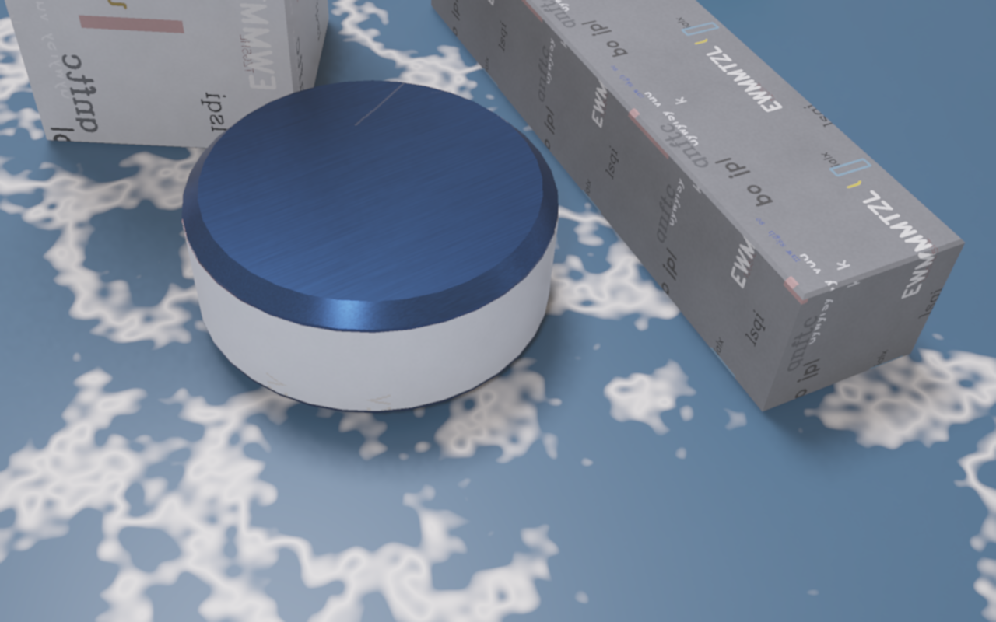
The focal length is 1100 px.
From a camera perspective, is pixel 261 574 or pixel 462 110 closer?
pixel 261 574

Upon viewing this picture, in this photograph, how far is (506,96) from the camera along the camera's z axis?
0.33 meters

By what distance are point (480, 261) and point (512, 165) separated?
0.108ft

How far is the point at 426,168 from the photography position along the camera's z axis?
25.1 centimetres

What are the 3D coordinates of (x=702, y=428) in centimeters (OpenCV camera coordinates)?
(4.6, 2.6, 24.7)

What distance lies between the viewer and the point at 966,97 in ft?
1.13

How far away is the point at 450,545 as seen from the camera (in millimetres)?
223

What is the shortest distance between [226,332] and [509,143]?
0.08 m

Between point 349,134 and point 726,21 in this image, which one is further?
point 726,21

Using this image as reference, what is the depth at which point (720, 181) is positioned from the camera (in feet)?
0.81

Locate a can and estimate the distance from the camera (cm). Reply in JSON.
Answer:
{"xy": [371, 244], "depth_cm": 23.2}

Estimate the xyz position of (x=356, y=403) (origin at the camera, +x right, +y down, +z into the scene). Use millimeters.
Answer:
(-31, 20, 238)

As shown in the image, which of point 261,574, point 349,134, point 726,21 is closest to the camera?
point 261,574

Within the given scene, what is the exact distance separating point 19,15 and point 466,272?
141 millimetres

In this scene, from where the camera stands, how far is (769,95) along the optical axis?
0.894ft

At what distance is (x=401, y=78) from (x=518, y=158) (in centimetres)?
9.4

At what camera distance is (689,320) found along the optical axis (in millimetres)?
269

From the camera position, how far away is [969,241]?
11.68 inches
